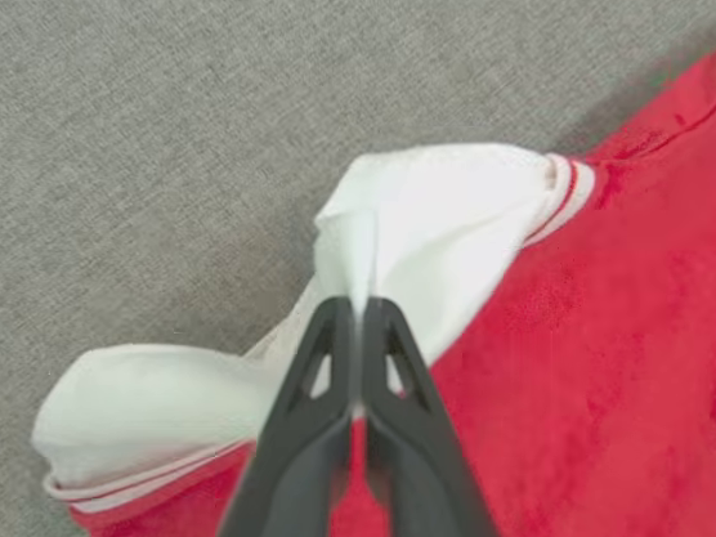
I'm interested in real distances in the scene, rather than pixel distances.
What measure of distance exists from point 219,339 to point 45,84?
0.094 metres

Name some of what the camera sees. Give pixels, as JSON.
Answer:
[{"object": "bunched white sleeve", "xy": [415, 223]}]

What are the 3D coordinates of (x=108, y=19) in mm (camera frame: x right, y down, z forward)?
(-77, -78, 193)

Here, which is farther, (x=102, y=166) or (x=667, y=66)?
(x=667, y=66)

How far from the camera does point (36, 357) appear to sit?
0.178m

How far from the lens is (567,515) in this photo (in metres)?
0.201

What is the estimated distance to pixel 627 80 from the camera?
0.724 ft

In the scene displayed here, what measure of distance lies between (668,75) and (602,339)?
97 millimetres

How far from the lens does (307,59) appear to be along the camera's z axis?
0.660ft

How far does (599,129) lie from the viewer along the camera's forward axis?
0.217m

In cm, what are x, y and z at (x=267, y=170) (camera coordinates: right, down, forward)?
(-2.8, -3.1, 19.5)

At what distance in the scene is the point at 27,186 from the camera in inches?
7.20

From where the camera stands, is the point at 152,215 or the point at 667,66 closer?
the point at 152,215

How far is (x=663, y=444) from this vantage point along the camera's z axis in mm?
212

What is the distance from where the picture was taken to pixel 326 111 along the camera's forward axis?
7.88 inches

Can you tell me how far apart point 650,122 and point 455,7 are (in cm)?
7.6
